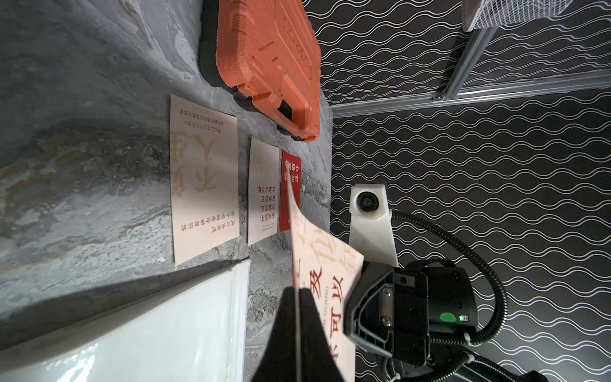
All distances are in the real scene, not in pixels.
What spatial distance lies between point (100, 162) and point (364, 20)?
55.0 centimetres

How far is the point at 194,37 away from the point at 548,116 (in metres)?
0.97

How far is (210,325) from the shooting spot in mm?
212

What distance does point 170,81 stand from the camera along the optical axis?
0.19m

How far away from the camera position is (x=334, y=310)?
0.430ft

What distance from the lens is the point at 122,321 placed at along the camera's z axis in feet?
0.44

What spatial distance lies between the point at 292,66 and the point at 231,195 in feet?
0.62

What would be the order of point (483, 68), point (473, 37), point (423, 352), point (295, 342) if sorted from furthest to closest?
1. point (483, 68)
2. point (473, 37)
3. point (423, 352)
4. point (295, 342)

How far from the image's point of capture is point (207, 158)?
229 mm

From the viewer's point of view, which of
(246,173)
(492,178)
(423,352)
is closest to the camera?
(423,352)

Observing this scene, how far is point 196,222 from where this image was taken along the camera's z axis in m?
0.21

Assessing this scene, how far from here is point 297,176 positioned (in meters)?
0.47

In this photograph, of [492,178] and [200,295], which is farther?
[492,178]

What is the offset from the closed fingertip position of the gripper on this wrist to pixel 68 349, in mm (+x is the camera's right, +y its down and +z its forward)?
(-119, 30, 14)

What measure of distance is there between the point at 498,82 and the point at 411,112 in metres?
0.24

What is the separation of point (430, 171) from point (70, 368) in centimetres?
84.3

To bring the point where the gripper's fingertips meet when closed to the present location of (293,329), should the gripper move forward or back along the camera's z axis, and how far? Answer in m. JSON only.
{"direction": "back", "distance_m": 0.026}

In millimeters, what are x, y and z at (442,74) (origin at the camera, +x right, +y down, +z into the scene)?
(429, -299, 644)

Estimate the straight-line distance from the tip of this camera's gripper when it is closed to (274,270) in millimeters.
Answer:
294

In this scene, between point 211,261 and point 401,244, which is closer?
point 211,261

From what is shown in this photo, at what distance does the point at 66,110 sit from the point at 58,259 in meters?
0.08

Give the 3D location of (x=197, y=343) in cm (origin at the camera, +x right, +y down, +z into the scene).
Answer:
(-9.5, 13.9, 19.6)

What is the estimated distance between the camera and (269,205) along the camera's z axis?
353 mm

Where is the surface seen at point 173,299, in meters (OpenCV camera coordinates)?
(-0.101, 0.088, 0.169)

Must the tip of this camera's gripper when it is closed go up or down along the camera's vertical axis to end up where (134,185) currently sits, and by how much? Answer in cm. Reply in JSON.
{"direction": "up", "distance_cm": 4.7}

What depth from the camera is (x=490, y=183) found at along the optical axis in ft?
2.19

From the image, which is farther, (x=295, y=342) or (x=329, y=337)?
(x=329, y=337)
